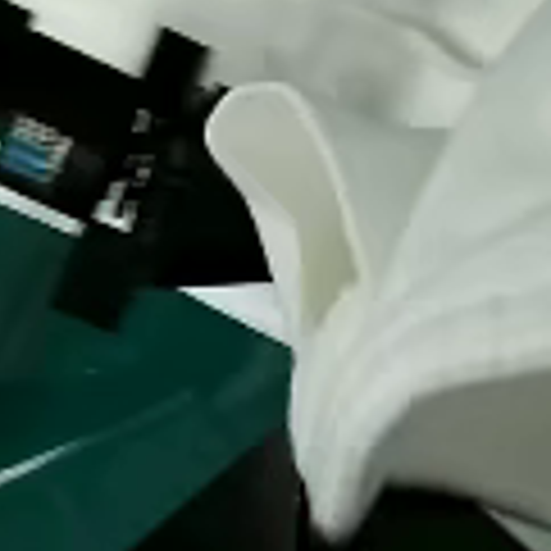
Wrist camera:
the surface at (143, 389) vs the surface at (202, 539) nearer	surface at (202, 539)
the surface at (147, 307) distance from viewpoint (cm)	51.7
the surface at (43, 434) camera depth (cm)	56.3
camera-nearest of the surface at (47, 321) and the surface at (362, 66)	surface at (362, 66)
Distance (the surface at (453, 548), the surface at (362, 66)) (cm)	33.7
the surface at (453, 548) depth estimate (cm)	11.4
